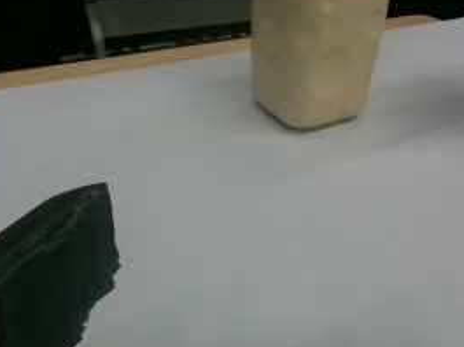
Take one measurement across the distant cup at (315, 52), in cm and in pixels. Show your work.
Actual size ~ 9.9 cm
Edge pixels: (251, 52), (377, 52)
Size in pixels = 377 - 251 = 126 px
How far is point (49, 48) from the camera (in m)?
1.538
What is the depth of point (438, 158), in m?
0.290
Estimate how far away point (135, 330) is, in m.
0.170
